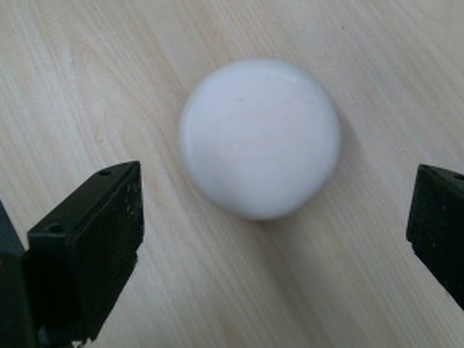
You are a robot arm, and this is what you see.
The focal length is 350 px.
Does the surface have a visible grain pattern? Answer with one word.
Yes
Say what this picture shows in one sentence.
A smooth, round white object sits on a light wood-grain surface between two black gripper fingers.
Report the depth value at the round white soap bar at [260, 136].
about 13.1 cm
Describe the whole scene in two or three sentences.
A plain white object with a round outline and smooth edges rests on a pale surface with a wood grain. Black gripper fingers come into view at the left and right edges. Nothing else is on the visible part of the surface, though a small dark area shows at the far left edge.
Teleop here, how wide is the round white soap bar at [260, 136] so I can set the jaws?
about 6.1 cm
